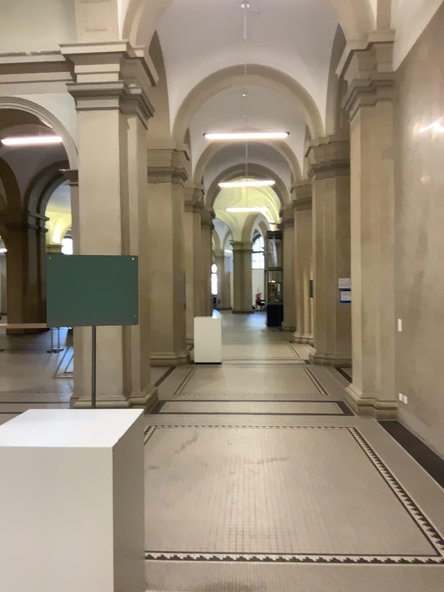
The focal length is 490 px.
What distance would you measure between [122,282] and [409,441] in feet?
11.7

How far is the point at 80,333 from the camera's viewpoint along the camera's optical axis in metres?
2.77

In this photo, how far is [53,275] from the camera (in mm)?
2752

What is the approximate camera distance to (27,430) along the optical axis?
2.12 meters

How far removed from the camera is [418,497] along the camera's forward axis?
3.71 metres

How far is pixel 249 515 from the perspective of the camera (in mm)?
3455

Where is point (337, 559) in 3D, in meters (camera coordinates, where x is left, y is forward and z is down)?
(-0.68, 2.87, 1.57)

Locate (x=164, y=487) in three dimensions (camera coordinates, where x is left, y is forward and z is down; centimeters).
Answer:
(45, 392, 158)

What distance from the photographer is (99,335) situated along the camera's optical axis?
2.82m

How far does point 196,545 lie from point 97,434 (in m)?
1.43

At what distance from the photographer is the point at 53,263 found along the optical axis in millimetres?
2750

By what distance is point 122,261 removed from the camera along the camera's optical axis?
2871mm

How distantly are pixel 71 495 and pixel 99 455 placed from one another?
0.61 ft

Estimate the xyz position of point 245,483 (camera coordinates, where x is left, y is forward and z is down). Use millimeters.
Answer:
(-196, 4016, 1580)

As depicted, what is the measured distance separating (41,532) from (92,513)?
22 cm

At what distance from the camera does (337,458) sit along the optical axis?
4.55m
